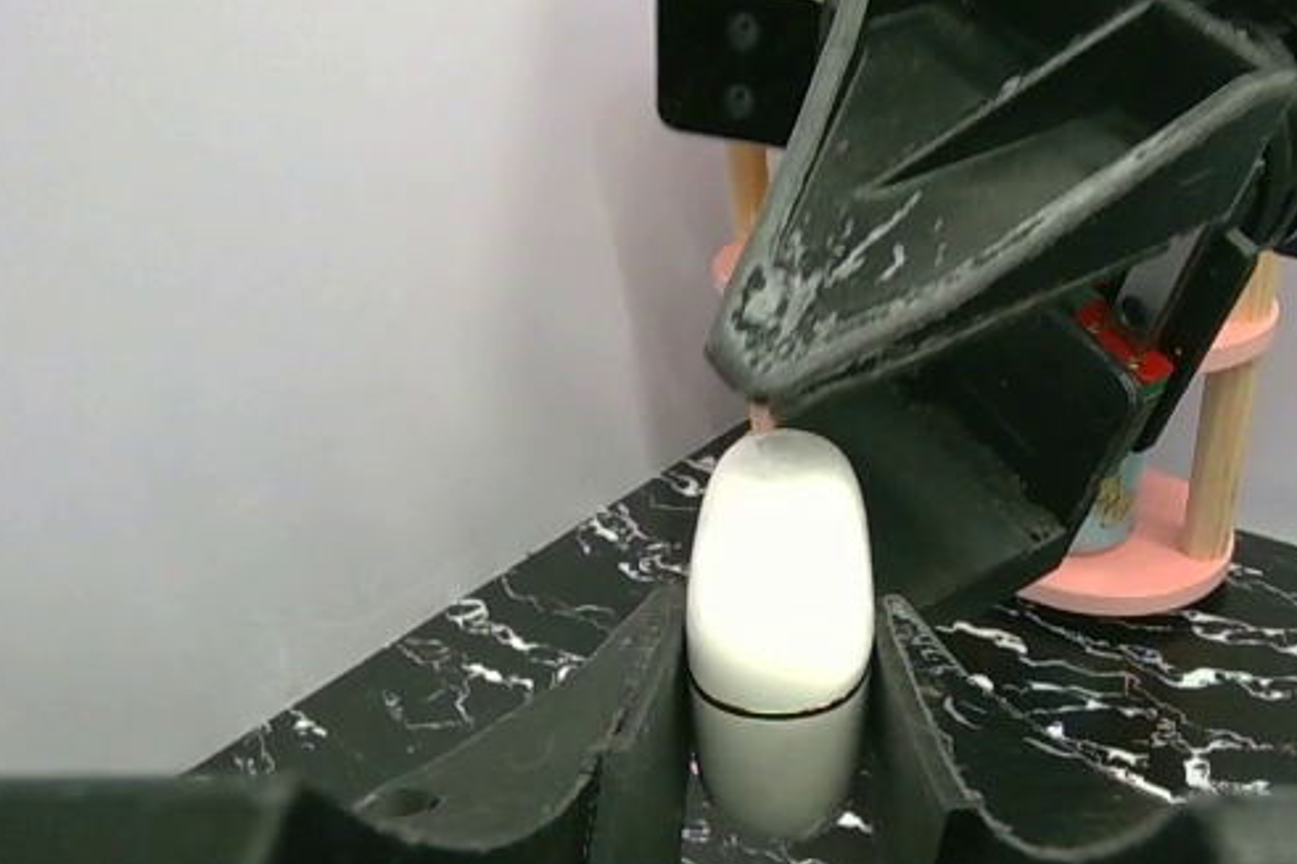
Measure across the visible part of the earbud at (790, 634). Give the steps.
Physical size ≈ 2.1 cm
Endpoints: (688, 634), (873, 634)
Size in the image = 873 − 688 = 185 px
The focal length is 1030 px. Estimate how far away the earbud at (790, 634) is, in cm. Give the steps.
Distance = focal length × physical size / size in the image = 1030 × 2.1 / 185 = 11.7 cm
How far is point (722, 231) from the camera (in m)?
0.885
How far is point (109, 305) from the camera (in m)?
0.517
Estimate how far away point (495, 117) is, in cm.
67.2
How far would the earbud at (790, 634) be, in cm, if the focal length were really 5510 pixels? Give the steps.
Distance = focal length × physical size / size in the image = 5510 × 2.1 / 185 = 62.5 cm
